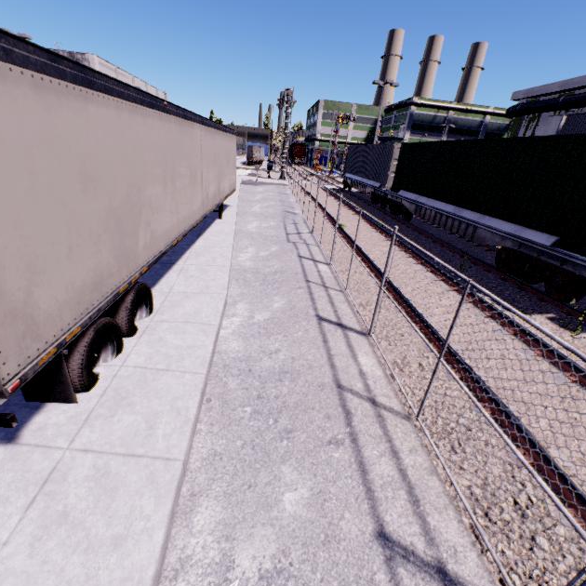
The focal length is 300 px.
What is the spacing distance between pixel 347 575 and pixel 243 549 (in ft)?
3.07

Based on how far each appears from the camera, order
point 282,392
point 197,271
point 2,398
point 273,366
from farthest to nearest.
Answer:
1. point 197,271
2. point 273,366
3. point 282,392
4. point 2,398

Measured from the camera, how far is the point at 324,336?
5.87m

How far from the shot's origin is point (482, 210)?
410 inches

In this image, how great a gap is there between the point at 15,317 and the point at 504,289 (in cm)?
1064

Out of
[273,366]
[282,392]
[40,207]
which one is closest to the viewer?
[40,207]

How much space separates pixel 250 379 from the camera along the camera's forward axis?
5048 millimetres

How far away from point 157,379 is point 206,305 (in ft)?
7.40

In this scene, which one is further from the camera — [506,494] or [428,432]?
[428,432]

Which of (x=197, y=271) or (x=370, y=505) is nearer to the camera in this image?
(x=370, y=505)

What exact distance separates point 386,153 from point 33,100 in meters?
19.9

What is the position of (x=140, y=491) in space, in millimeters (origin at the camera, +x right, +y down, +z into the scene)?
(-1460, 1906, 2847)

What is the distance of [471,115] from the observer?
199ft

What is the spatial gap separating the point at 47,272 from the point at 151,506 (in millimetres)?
2498

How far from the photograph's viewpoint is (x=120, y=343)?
4.59m

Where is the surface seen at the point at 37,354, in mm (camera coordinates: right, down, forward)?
(-2538, 615, 2949)

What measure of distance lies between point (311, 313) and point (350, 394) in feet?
8.04

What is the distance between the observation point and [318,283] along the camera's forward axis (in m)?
8.28

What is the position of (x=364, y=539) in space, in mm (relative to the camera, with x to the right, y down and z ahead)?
(668, 2319, 2790)

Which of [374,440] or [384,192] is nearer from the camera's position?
[374,440]

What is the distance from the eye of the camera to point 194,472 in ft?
11.6

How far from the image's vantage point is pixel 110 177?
13.2 ft

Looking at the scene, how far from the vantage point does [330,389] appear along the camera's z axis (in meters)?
4.55
